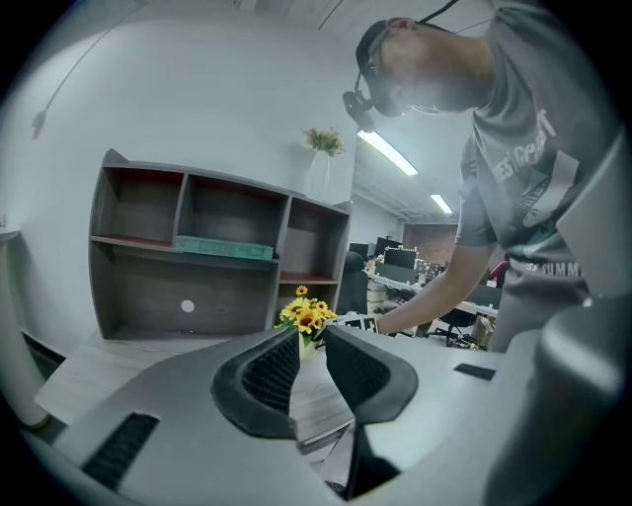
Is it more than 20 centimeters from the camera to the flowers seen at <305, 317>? yes
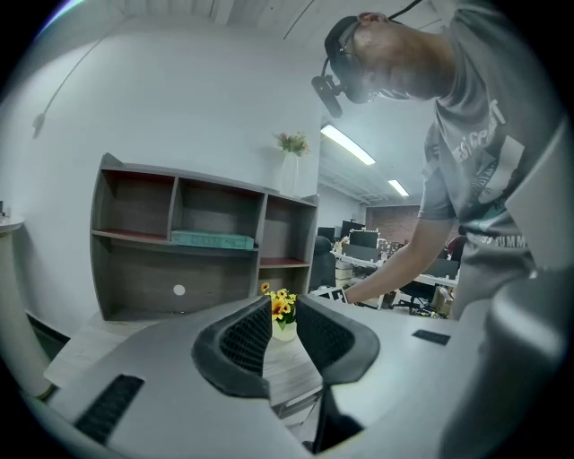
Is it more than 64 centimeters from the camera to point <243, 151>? no
